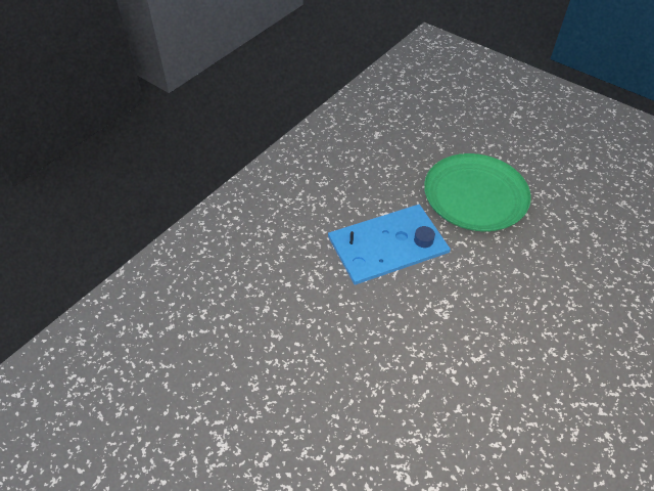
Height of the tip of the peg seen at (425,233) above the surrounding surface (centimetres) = 1.7
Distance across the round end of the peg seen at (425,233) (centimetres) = 3.4
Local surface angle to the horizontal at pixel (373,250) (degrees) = 0
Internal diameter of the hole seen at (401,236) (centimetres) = 2.2
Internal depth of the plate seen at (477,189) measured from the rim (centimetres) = 1.8
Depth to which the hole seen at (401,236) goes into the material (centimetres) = 0.8
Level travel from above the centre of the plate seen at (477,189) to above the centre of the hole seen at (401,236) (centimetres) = 17.5
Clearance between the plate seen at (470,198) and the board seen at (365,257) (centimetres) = 1.5
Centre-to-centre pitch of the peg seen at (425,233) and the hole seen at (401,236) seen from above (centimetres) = 3.9
